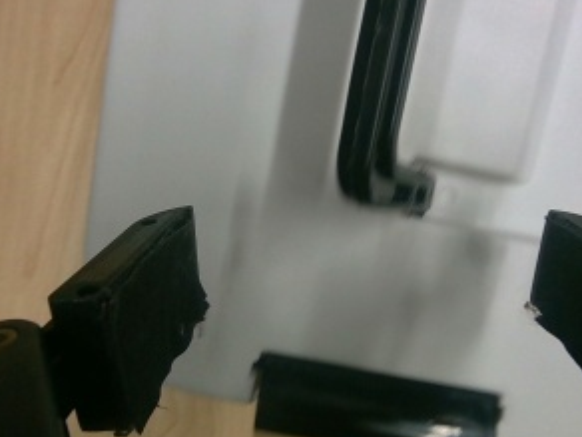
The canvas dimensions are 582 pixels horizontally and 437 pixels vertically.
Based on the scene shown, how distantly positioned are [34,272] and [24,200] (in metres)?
0.044

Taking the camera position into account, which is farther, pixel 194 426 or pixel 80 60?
pixel 194 426

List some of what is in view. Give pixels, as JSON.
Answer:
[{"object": "latch", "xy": [379, 404]}]

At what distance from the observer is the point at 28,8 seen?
25.8 cm

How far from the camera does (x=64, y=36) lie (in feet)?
0.847

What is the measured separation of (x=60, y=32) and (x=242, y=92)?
167 millimetres

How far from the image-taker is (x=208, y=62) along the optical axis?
15.4 centimetres

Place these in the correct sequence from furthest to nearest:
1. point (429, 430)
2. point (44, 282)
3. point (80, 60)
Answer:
point (44, 282) > point (80, 60) > point (429, 430)

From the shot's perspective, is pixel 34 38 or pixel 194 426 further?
pixel 194 426

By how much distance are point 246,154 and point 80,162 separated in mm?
159

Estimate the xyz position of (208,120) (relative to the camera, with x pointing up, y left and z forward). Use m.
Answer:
(0.034, 0.029, 0.156)

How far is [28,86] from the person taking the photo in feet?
0.864

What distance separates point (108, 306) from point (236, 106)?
10.1 cm

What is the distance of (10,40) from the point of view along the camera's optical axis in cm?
26.1

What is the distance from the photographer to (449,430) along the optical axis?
93 mm

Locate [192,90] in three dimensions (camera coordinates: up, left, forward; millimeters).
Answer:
(45, 34, 156)

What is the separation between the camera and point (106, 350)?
6.8 cm

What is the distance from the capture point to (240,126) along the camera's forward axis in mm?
154
